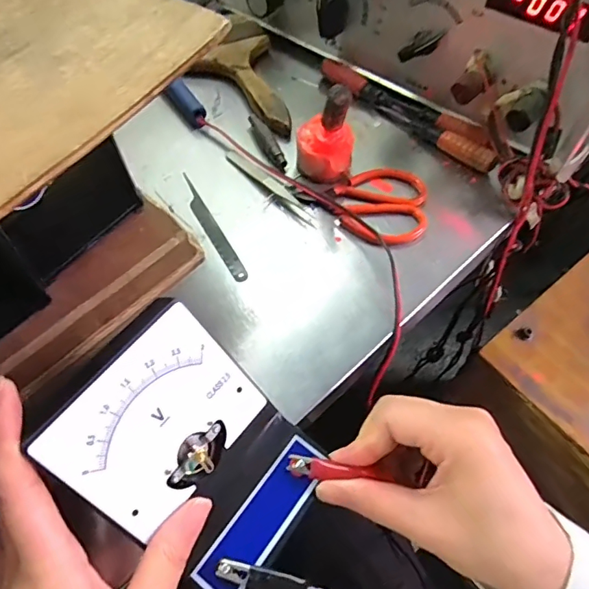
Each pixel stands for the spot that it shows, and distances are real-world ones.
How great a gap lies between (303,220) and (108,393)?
218 mm

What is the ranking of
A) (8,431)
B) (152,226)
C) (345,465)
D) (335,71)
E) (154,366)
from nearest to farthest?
1. (8,431)
2. (154,366)
3. (345,465)
4. (152,226)
5. (335,71)

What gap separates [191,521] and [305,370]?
11.7cm

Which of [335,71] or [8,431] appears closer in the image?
[8,431]

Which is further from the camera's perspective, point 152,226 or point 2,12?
point 152,226

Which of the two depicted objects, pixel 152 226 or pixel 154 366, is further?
pixel 152 226

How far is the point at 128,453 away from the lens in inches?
8.82

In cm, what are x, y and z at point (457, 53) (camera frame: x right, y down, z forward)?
(13.8, -20.4, 40.2)

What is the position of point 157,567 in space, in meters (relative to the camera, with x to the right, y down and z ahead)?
(-0.063, 0.125, 0.218)

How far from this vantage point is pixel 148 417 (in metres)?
0.23

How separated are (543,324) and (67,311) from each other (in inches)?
16.69

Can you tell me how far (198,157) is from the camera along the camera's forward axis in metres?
0.43

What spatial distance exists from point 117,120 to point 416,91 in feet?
1.04

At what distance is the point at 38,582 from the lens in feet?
0.64

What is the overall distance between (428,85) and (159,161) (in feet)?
0.84

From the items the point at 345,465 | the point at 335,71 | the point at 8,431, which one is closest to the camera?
the point at 8,431

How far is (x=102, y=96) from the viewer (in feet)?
0.77

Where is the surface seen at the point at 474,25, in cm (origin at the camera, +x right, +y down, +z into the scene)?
(14.3, -21.3, 37.7)

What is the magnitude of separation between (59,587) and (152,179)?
30.8 centimetres

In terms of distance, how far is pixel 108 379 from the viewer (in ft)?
0.72

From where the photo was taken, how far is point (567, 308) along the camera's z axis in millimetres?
477

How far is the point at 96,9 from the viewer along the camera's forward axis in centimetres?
27.7

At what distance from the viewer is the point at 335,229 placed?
0.38 meters
